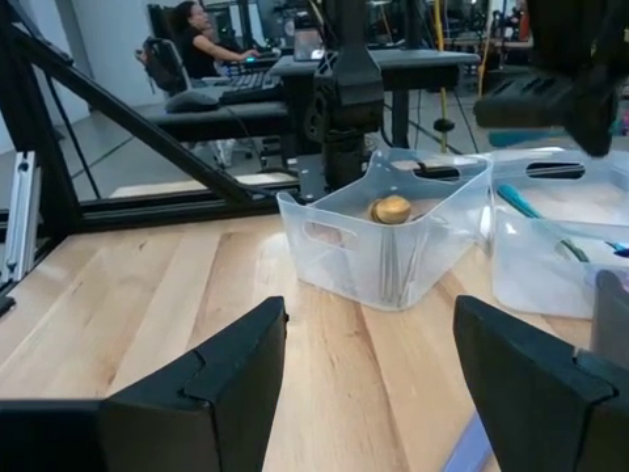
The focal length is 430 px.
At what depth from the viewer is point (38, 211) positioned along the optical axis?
519 mm

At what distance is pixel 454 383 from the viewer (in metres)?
0.268

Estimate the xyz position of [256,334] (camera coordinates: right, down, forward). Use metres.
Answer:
(-0.011, 0.019, 0.080)

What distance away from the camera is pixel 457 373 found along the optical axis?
0.276 metres

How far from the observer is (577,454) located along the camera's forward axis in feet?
0.198

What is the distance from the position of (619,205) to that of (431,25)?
927mm

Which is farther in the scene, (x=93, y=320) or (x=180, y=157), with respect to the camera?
(x=180, y=157)

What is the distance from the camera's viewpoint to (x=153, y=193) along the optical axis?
2.101 ft

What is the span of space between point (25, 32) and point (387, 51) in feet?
2.881

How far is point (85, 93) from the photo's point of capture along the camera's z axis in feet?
1.588

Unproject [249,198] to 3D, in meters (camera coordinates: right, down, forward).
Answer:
(-0.082, -0.047, 0.545)

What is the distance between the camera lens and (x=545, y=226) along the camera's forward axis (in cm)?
27.5

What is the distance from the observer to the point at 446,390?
0.263 meters

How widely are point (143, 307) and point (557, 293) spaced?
33.6 cm

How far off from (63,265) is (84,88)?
0.646 feet

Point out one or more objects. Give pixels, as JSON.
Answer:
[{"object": "table", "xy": [379, 59]}, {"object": "clear tub", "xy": [602, 215]}]

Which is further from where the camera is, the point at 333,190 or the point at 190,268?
the point at 333,190
